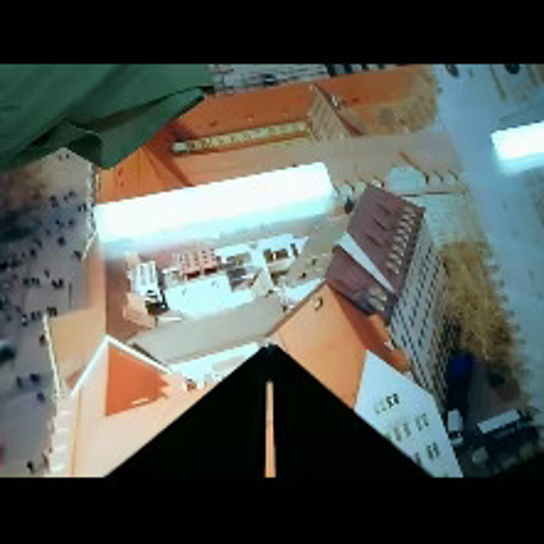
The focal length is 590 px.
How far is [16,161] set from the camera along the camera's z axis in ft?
1.475

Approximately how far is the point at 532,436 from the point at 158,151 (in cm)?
39.5

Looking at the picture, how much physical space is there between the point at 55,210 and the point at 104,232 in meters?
0.042

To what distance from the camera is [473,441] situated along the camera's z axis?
48.6 cm

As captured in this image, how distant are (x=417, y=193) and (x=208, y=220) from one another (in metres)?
0.196

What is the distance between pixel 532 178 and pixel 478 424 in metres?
0.250

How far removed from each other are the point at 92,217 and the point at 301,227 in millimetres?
172

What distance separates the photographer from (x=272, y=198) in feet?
1.656

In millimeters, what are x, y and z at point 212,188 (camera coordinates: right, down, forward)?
(-49, -70, 494)

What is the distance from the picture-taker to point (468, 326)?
51.7cm

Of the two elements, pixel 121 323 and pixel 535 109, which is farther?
pixel 535 109

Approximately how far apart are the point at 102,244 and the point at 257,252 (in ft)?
0.405

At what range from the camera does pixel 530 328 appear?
533mm

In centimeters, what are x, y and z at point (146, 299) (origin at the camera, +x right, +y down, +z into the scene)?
(-9.6, 2.1, 45.1)

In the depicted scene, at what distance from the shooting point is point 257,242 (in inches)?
19.23

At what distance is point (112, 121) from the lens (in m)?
0.504

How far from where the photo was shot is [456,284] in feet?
1.726

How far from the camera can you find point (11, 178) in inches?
18.09

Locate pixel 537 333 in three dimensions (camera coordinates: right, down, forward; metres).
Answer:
(0.237, 0.055, 0.533)
